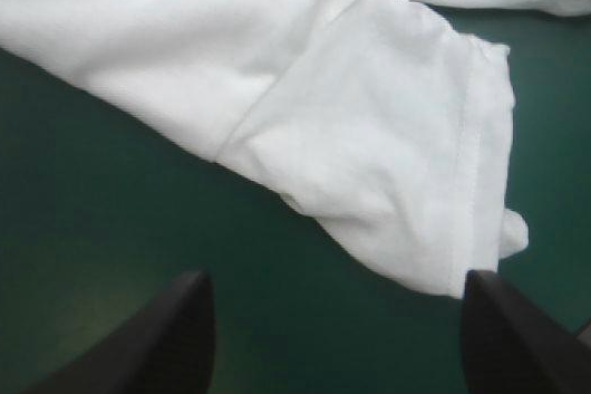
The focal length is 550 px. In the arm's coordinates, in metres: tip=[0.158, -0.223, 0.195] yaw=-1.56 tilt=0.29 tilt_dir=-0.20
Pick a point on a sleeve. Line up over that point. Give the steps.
Sleeve: pixel (397, 170)
Spot straight below the gripper: (324, 224)
Error right in the picture ≈ 0.028 m
Error up in the picture ≈ 0.021 m
Picture right, in the arm's axes = (cos(yaw), sin(yaw)) = (cos(-1.56), sin(-1.56)) = (0.011, -1.000)
Picture up, in the arm's axes = (-sin(yaw), cos(yaw)) = (1.000, 0.011)
Move = error right × picture right + error up × picture up = 0.028 × (0.011, -1.000) + 0.021 × (1.000, 0.011) = (0.021, -0.028) m
Goal = tip + move = (0.158, -0.223) + (0.021, -0.028) = (0.179, -0.251) m
Length of the move = √(0.021² + (-0.028)²) = 0.035 m
Lined up before the move (within 0.02 m)? 0.035 ≥ 0.02, so no
